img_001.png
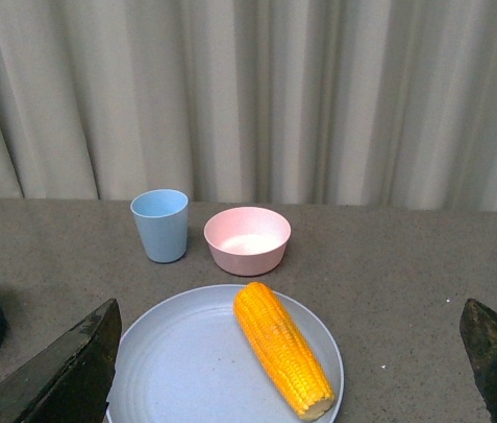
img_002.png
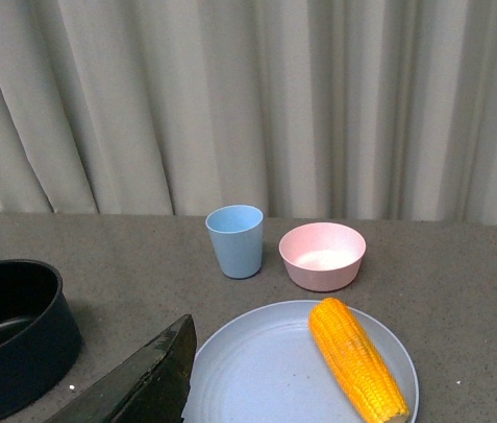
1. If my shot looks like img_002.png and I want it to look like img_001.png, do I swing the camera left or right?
right
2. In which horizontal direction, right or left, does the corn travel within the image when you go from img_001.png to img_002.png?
right
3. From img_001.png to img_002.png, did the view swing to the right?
no
